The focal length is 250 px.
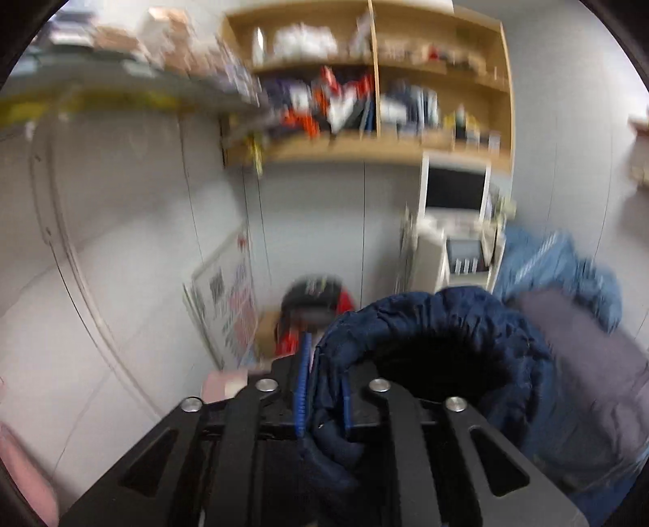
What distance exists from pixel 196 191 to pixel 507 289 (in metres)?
1.507

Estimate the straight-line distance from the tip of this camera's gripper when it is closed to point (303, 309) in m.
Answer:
1.150

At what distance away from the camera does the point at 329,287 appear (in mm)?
1345

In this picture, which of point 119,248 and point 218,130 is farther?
point 218,130

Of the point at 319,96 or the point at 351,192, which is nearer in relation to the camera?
the point at 319,96

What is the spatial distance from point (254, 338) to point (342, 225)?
2.763ft

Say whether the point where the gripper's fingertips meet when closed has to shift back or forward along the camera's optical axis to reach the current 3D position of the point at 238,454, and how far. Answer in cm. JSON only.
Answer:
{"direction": "back", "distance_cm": 8.3}

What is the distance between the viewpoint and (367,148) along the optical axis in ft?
3.195

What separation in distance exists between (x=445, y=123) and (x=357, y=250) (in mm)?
878

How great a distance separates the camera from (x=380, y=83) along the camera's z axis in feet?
3.049

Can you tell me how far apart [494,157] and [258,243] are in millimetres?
1400

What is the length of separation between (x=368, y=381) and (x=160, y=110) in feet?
2.908

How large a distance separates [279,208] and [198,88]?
0.944 meters

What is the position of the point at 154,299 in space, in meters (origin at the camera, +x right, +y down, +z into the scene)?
(-0.516, 0.087, 0.627)

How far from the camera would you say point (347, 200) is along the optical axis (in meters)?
1.323

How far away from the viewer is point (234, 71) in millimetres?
468

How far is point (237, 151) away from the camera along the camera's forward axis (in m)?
1.015

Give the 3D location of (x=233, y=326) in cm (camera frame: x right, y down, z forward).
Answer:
(-44.9, 27.7, 116.8)

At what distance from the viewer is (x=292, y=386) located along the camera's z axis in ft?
0.260

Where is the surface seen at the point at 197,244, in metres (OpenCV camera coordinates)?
(-0.491, -0.106, 0.879)

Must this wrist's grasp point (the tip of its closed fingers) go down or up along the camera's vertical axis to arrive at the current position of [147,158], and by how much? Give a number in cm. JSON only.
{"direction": "up", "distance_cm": 37.2}

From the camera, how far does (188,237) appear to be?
0.817m

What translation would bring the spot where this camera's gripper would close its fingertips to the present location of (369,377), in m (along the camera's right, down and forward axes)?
(0.017, 0.005, -0.046)

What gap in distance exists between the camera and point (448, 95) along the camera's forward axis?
0.936 meters

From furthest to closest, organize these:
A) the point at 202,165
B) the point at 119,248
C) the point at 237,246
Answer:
the point at 237,246 → the point at 202,165 → the point at 119,248

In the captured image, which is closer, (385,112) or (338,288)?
(385,112)

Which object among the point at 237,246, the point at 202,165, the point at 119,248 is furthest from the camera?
the point at 237,246
